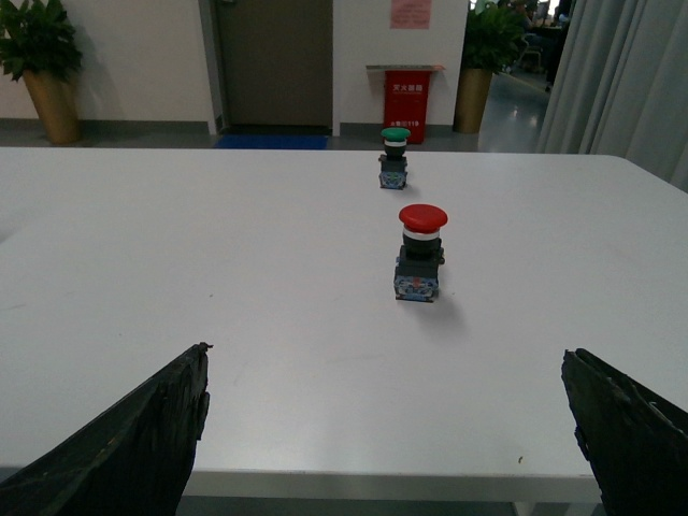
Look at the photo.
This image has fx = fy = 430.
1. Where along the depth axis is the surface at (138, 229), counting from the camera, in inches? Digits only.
18.8
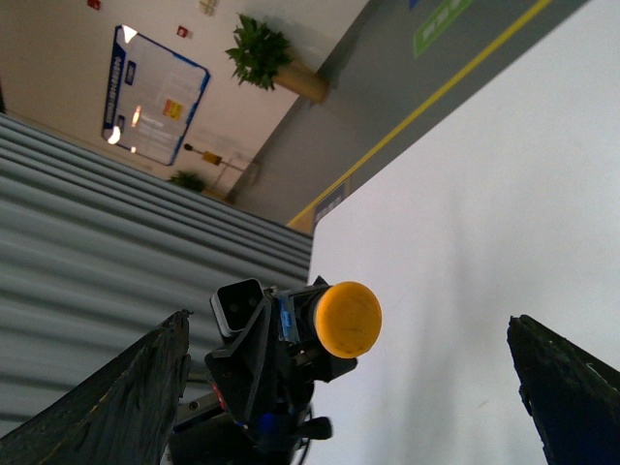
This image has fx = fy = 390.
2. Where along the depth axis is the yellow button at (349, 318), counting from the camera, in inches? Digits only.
6.6
